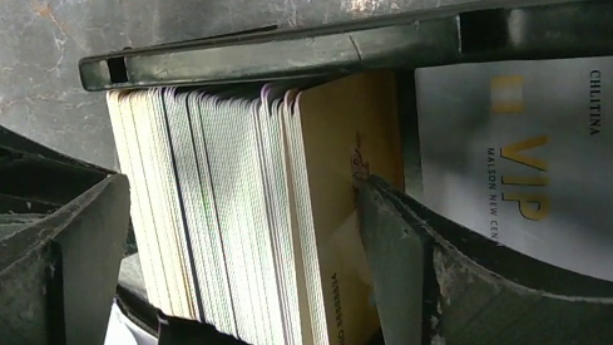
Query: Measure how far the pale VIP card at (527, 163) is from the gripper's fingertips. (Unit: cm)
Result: 8.5
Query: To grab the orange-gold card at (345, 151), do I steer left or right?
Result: right
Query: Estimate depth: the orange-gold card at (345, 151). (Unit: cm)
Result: 14.4
